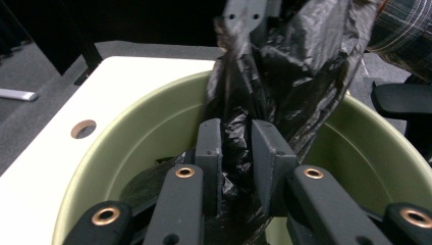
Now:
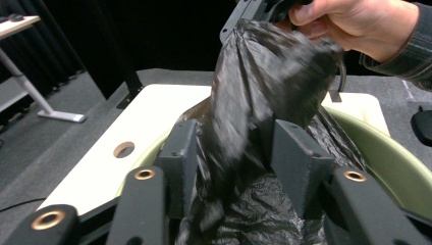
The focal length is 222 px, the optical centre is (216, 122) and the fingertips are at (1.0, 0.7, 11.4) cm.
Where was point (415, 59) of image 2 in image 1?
[386, 30]
